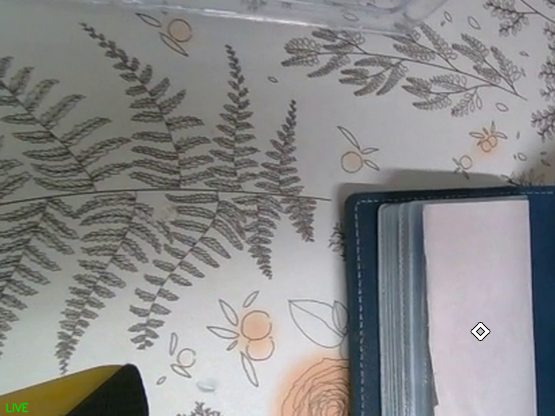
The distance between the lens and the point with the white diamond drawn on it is 192 millimetres.
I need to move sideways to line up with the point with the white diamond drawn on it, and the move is 48 millimetres to the right.
